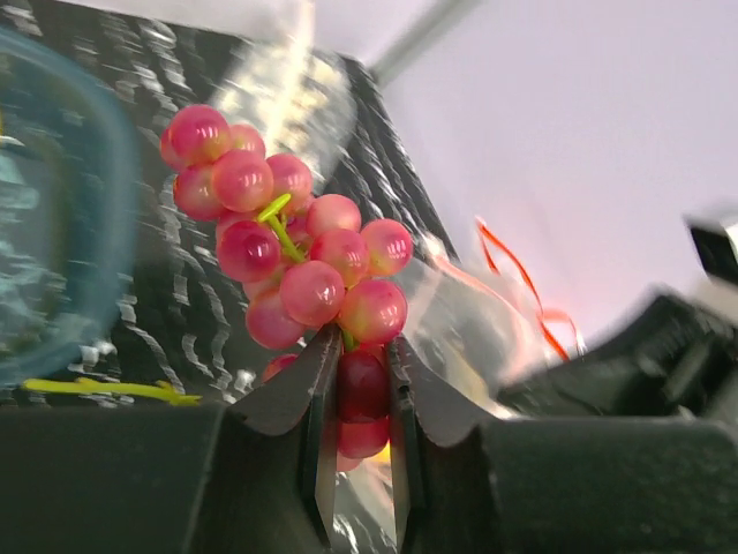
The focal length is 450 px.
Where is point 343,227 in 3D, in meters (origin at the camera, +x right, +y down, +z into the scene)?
(-0.009, -0.017, 0.144)

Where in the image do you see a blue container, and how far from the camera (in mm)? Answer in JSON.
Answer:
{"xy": [117, 208], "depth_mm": 325}

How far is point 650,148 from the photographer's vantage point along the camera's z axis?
2.039ft

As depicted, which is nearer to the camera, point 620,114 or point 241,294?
point 241,294

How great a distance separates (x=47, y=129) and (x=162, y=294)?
6.73 inches

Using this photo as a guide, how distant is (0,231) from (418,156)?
24.66 inches

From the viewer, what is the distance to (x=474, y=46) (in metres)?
0.734

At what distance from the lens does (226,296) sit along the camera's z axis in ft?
1.460

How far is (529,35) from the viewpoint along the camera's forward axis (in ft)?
2.230

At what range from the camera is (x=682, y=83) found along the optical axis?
1.917 ft

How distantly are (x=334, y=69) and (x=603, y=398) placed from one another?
550 mm

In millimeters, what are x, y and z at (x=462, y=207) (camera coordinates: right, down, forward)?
(167, -134, 815)

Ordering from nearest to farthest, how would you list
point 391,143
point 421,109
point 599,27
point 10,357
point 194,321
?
point 10,357 → point 194,321 → point 599,27 → point 391,143 → point 421,109

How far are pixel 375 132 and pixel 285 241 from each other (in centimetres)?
64.3

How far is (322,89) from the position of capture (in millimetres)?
618

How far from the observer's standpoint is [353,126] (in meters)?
0.704

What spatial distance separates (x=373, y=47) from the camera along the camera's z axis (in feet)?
2.567

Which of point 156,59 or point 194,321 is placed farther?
point 156,59
